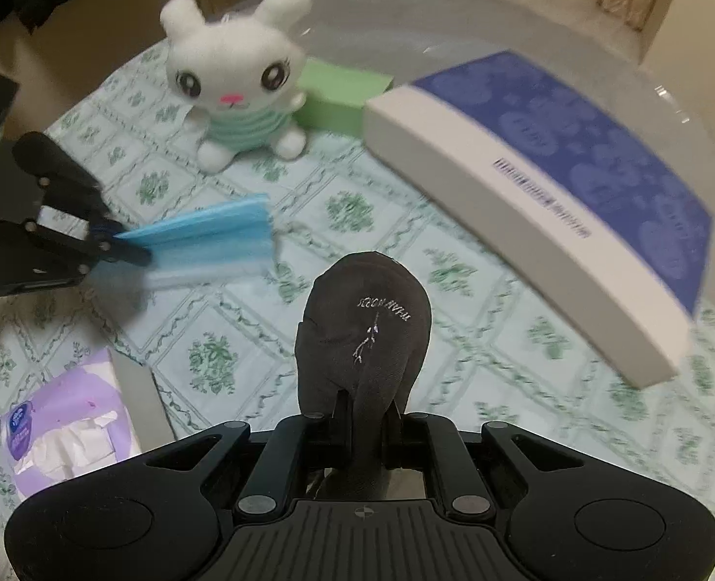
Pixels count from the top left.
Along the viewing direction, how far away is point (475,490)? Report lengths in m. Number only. 0.060
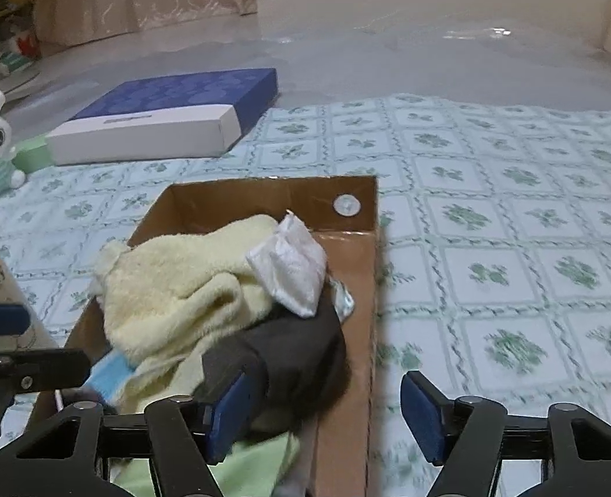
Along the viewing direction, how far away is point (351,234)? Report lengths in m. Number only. 0.440
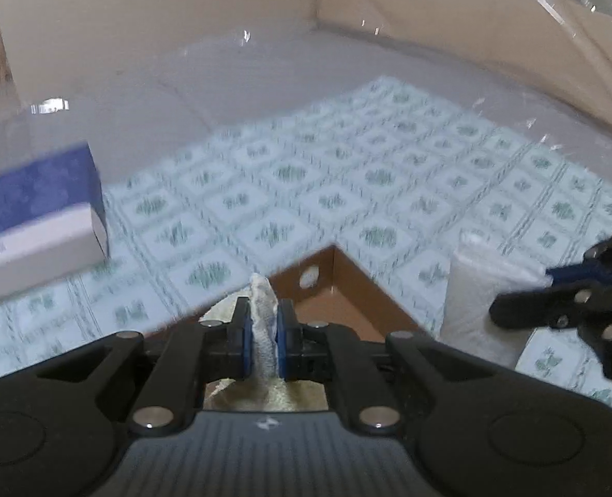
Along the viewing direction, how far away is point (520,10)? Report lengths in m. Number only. 0.830
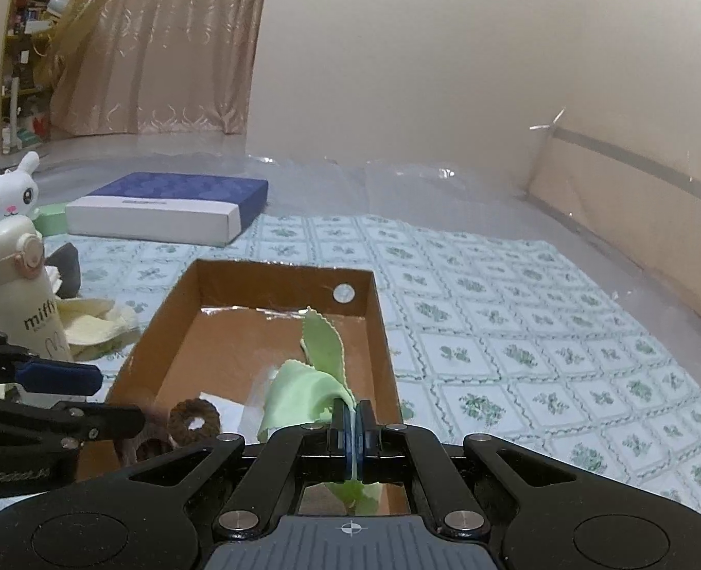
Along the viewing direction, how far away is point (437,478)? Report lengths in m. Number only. 0.074
